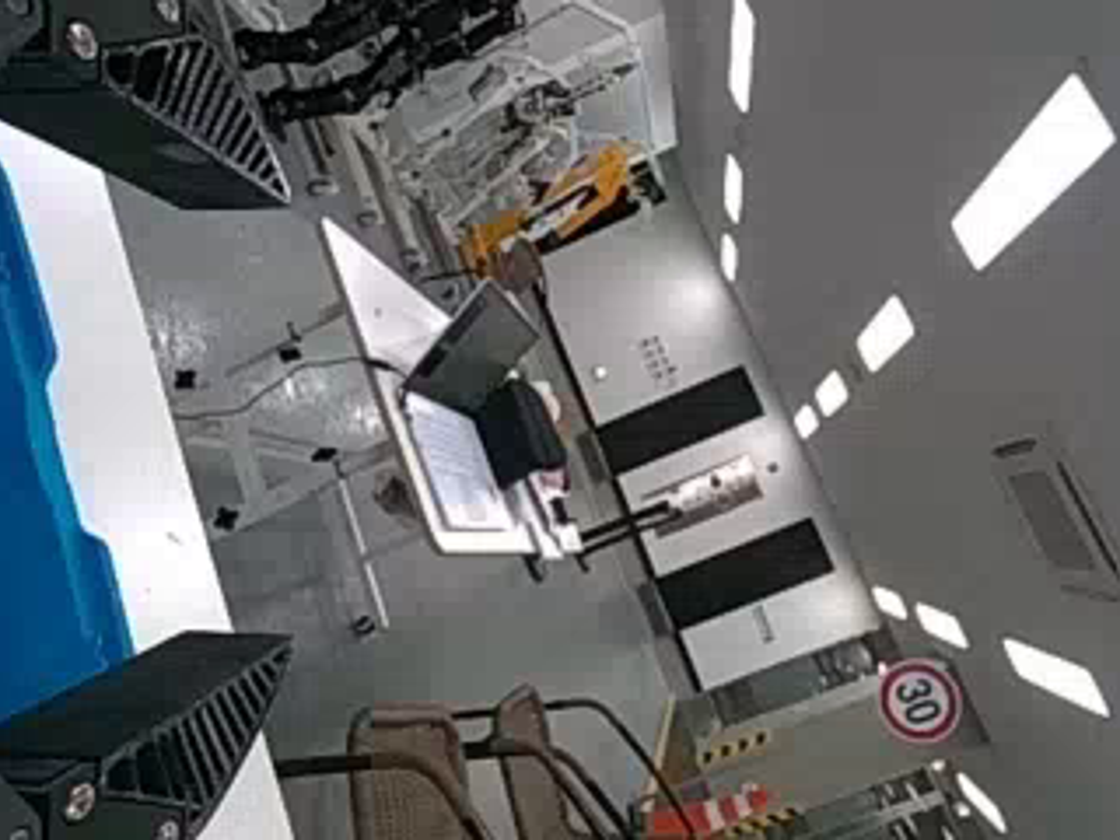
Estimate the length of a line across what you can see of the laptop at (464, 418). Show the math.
Physical size ≈ 39.2 cm
Edges: (450, 528), (482, 285)
Size in the image = √((482 - 450)² + (528 - 285)²) = 245 px
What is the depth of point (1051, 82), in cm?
259.4
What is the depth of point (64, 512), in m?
0.323
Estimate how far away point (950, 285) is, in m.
3.984
